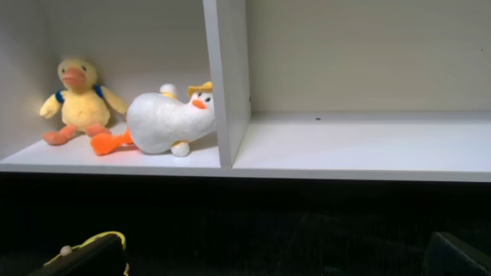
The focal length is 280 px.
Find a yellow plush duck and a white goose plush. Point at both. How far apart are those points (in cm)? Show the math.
Yellow plush duck: pixel (79, 101), depth: about 41.3 cm
White goose plush: pixel (168, 123), depth: about 33.1 cm
Gap across the image: about 16.5 cm
Depth gap = 41.3 - 33.1 = 8.2 cm
Distance = sqrt(gap across the image^2 + depth gap^2) = sqrt(16.5^2 + 8.2^2) = 18.4 cm
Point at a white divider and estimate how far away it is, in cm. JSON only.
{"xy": [235, 123], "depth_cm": 34.1}
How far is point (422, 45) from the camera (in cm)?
43.0
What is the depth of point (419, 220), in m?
0.357
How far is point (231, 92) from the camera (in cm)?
32.4
